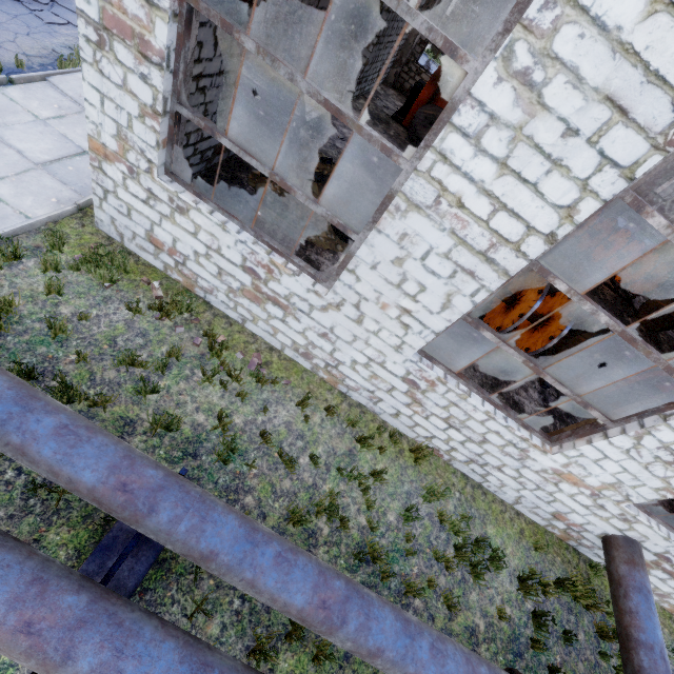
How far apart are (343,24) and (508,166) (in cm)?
1228

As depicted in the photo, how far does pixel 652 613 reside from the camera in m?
5.41

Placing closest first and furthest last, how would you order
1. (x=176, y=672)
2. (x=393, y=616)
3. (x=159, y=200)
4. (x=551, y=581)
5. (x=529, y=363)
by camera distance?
1. (x=176, y=672)
2. (x=393, y=616)
3. (x=529, y=363)
4. (x=159, y=200)
5. (x=551, y=581)

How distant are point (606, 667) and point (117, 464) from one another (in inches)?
343

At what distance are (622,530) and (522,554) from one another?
1.80 meters

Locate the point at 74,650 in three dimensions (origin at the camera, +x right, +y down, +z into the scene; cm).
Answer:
(-196, 234, 252)

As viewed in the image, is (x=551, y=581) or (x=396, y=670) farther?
(x=551, y=581)

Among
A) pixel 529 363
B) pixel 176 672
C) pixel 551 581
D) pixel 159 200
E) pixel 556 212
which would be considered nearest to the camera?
pixel 176 672

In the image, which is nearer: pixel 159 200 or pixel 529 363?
pixel 529 363

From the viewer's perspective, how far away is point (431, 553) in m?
5.59

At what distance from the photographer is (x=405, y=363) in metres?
5.37

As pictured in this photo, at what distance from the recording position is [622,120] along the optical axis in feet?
8.87

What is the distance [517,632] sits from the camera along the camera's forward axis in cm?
555

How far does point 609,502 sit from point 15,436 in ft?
27.1

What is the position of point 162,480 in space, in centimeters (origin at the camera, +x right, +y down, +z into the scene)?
(-173, 143, 334)

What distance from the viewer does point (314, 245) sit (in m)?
7.92

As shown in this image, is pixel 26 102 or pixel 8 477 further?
pixel 26 102

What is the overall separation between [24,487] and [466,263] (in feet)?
18.5

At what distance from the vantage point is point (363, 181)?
34.6ft

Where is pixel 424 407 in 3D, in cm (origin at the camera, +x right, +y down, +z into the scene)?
(154, 122, 589)

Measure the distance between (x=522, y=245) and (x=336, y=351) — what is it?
126 inches

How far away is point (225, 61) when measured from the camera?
5.84 m

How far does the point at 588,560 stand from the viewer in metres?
7.09
